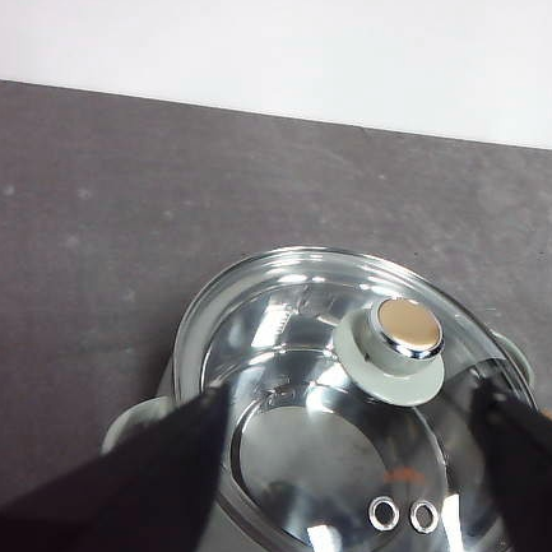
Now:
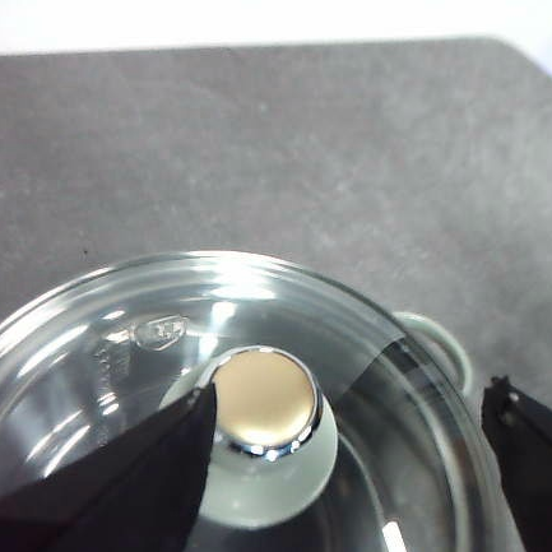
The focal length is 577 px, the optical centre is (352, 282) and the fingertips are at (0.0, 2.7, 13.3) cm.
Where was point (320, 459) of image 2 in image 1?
[427, 382]
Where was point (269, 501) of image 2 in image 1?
[395, 390]
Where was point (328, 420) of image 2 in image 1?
[439, 359]
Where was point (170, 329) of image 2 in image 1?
[327, 305]
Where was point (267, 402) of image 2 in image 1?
[408, 329]
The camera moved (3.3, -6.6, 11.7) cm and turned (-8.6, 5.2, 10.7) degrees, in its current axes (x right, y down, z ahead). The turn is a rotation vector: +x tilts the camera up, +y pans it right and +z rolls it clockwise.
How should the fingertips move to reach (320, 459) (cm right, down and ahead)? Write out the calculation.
Match in image 1: (427, 382)
Lens distortion: small
Corrected for the turn = (427, 382) rotated by (8.6, -5.2, -10.7) degrees = (383, 284)
Shift in y = 284 − 459 = -175 px
Pixels from centre = 284 − 282 = 2 px
Depth = (focal length × move down − pixels from centre × move ahead) ÷ shift = (577 × (-6.6) − 2 × 11.7) ÷ (-175) = (-3808.2 − 23.4) ÷ (-175) = -3831.6 ÷ (-175) = 21.9 cm
Right of the camera = (x − centre x) × depth ÷ focal length = (320 − 352) × 21.9 ÷ 577 = -1.2 cm
Down from the camera = (y − centre y) × depth ÷ focal length = (459 − 282) × 21.9 ÷ 577 = 6.7 cm
From the fingertips = (right, down, depth) − fingertips = (-1.2, 6.7, 21.9) − (0.0, 2.7, 13.3) = (-1.2, 4.0, 8.6) cm
Between the fingers? no
